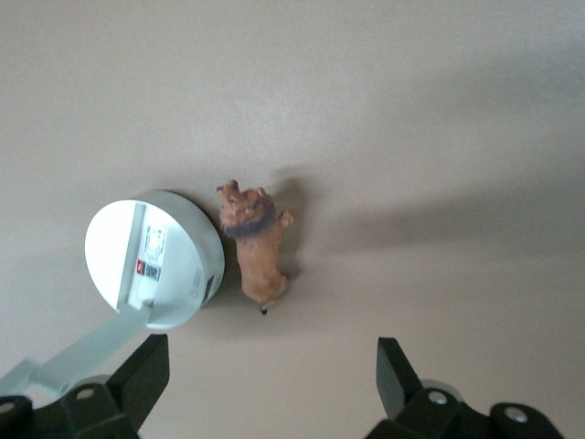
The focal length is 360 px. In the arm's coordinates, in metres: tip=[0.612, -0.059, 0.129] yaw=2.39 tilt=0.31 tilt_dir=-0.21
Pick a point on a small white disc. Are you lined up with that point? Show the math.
Small white disc: at (154, 258)
Spot straight below the gripper: (326, 260)
Error right in the image ≈ -0.144 m
Error up in the image ≈ -0.001 m
Image right, in the arm's axes = (cos(yaw), sin(yaw)) = (cos(2.39), sin(2.39)) = (-0.731, 0.683)
Image up, in the arm's axes = (-sin(yaw), cos(yaw)) = (-0.683, -0.731)
Move = error right · image right + error up · image up = -0.144 · (-0.731, 0.683) + (-0.001) · (-0.683, -0.731) = (0.106, -0.098) m
New position = tip + move = (0.612, -0.059) + (0.106, -0.098) = (0.718, -0.157) m
Distance to move = √(0.106² + (-0.098)²) = 0.144 m
Lined up (within 0.02 m)? 0.144 ≥ 0.02, so no
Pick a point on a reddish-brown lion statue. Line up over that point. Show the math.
Reddish-brown lion statue: at (255, 249)
Spot straight below the gripper: (326, 260)
Error right in the image ≈ -0.037 m
Error up in the image ≈ 0.026 m
Image right, in the arm's axes = (cos(yaw), sin(yaw)) = (cos(2.39), sin(2.39)) = (-0.731, 0.683)
Image up, in the arm's axes = (-sin(yaw), cos(yaw)) = (-0.683, -0.731)
Move = error right · image right + error up · image up = -0.037 · (-0.731, 0.683) + 0.026 · (-0.683, -0.731) = (0.009, -0.044) m
New position = tip + move = (0.612, -0.059) + (0.009, -0.044) = (0.621, -0.103) m
Distance to move = √(0.009² + (-0.044)²) = 0.045 m
Already lined up (within 0.02 m)? 0.045 ≥ 0.02, so no
